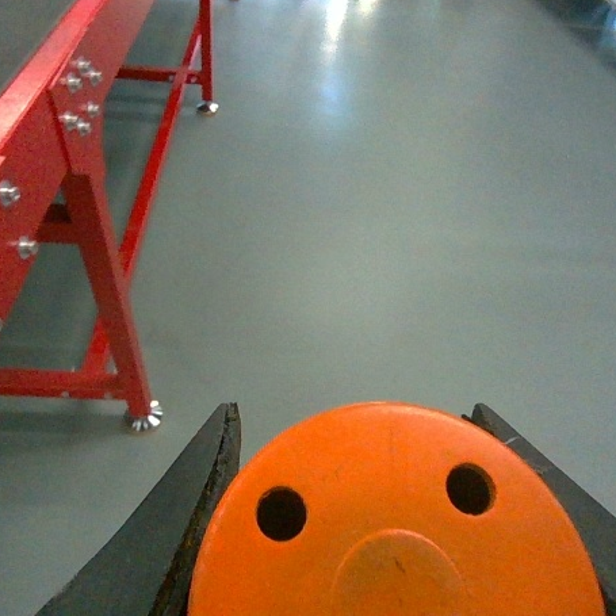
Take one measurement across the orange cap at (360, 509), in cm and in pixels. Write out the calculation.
Actual size ≈ 4.2 cm
Edges: (217, 509), (562, 509)
Size in pixels = 562 - 217 = 345 px
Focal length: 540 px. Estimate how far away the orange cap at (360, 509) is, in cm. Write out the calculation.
Depth = focal length × actual size / size in pixels = 540 × 4.2 / 345 = 6.6 cm
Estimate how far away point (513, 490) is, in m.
0.064
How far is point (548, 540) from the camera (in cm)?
6.4
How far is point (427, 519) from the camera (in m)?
0.063
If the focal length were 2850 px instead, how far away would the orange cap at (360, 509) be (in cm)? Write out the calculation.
Depth = focal length × actual size / size in pixels = 2850 × 4.2 / 345 = 34.7 cm
